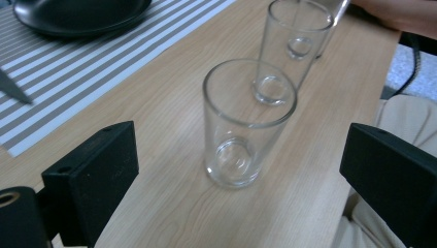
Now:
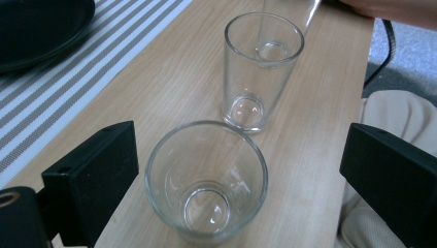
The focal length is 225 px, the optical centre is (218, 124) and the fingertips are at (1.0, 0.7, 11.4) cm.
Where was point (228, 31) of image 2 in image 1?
[271, 7]
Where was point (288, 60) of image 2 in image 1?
[319, 31]
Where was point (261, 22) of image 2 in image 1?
[298, 7]
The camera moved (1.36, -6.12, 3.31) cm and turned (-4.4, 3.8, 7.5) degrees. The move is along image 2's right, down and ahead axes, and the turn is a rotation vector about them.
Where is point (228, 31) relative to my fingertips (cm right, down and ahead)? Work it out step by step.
Match in image 1: (271, 7)
Lens distortion: small
With the camera's turn undone = (271, 7) rotated by (4.4, -3.8, -7.5) degrees = (240, -20)
Parallax in y = -20 − 31 = -51 px
Pixels from centre = -20 − 124 = -144 px
Depth = (focal length × move down − pixels from centre × move ahead) / parallax = (225 × (-6.12) − (-144) × 3.31) / (-51) = (-1377 − (-476.64)) / (-51) = -900.36 / (-51) = 17.7 cm
Right of the camera = (x − centre x) × depth / focal length = (228 − 218) × 17.7 / 225 = 0.8 cm
Down from the camera = (y − centre y) × depth / focal length = (31 − 124) × 17.7 / 225 = -7.3 cm
Offset = (right, down, depth) − fingertips = (0.8, -7.3, 17.7) − (1.0, 0.7, 11.4) = (-0.2, -8.0, 6.3) cm
Is that point where the fingertips would close? no
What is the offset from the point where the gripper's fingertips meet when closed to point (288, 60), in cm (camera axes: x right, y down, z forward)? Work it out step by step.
Match in image 1: (319, 31)
Lens distortion: small
With the camera's turn undone = (319, 31) rotated by (4.4, -3.8, -7.5) degrees = (291, 1)
Parallax in y = 1 − 60 = -59 px
Pixels from centre = 1 − 124 = -123 px
Depth = (focal length × move down − pixels from centre × move ahead) / parallax = (225 × (-6.12) − (-123) × 3.31) / (-59) = (-1377 − (-407.13)) / (-59) = -969.87 / (-59) = 16.4 cm
Right of the camera = (x − centre x) × depth / focal length = (288 − 218) × 16.4 / 225 = 5.1 cm
Down from the camera = (y − centre y) × depth / focal length = (60 − 124) × 16.4 / 225 = -4.7 cm
Offset = (right, down, depth) − fingertips = (5.1, -4.7, 16.4) − (1.0, 0.7, 11.4) = (4.1, -5.4, 5.0) cm
Is that point where the fingertips would close? no
